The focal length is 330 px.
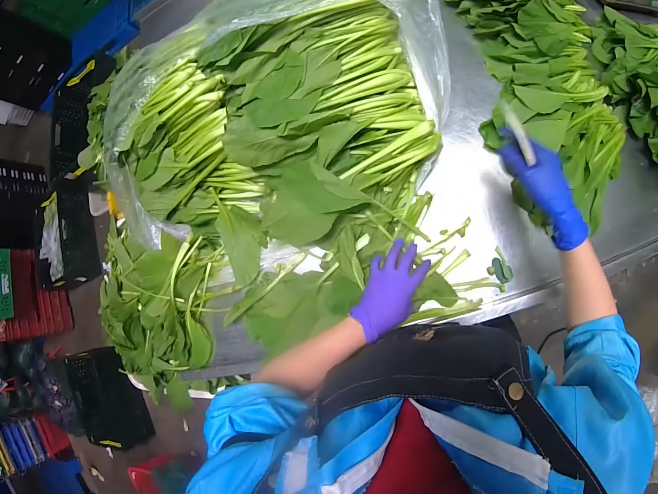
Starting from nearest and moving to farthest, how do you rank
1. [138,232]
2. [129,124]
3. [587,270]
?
[587,270] → [129,124] → [138,232]

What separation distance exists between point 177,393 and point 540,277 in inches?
40.15

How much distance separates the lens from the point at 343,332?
1.441 feet

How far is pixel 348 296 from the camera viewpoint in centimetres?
52.3

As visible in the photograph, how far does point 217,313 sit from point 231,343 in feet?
0.242

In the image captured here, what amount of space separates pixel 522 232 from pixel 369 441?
0.460 meters

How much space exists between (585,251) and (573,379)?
0.152 meters

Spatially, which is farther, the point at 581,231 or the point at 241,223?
the point at 241,223

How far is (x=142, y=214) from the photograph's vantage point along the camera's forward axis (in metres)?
0.639

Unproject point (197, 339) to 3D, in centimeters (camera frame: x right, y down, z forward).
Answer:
(-26.7, 18.9, 62.7)

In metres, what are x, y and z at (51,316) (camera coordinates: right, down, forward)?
(-1.805, 0.438, 1.591)

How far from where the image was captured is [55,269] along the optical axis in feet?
5.140

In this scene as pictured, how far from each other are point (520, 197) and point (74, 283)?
2.305m

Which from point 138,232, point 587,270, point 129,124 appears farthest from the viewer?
point 138,232

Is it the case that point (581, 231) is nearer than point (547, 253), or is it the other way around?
point (581, 231)

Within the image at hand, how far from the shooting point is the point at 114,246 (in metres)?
0.898

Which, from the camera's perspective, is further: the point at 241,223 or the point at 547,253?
the point at 241,223

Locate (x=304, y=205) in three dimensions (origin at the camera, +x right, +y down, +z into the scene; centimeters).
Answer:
(-3.5, -6.1, 48.5)

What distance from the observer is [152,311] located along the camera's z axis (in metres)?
0.630

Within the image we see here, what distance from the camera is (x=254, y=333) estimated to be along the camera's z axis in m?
0.599

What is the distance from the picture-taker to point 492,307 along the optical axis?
19.56 inches

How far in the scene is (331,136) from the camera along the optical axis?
47.2cm

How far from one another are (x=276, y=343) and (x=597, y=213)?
61.2 cm
